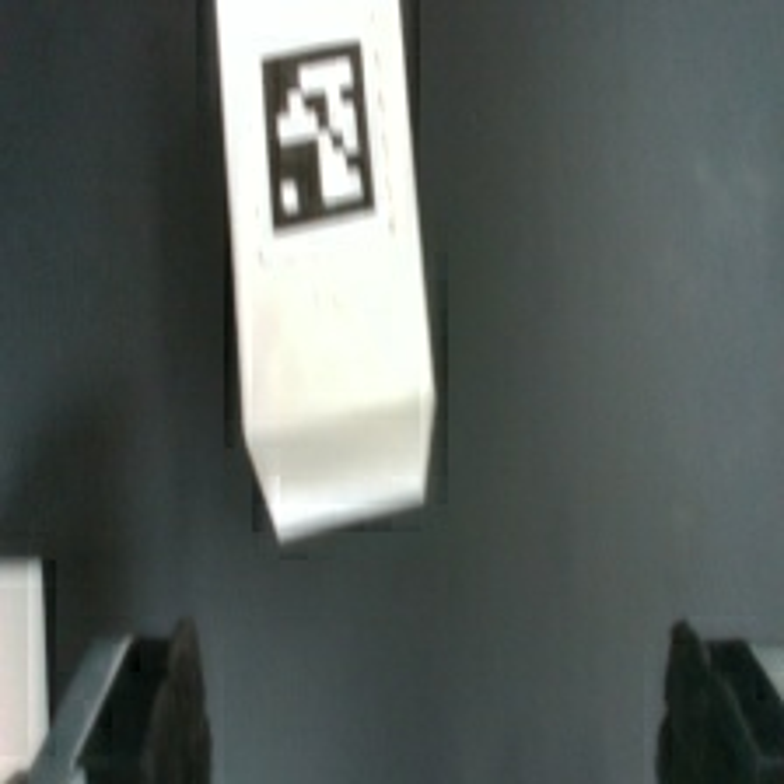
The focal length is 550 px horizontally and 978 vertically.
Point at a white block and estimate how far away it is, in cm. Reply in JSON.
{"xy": [337, 404], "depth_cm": 9.7}
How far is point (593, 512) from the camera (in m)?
0.135
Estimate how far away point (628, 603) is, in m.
0.133
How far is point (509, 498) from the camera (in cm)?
13.4
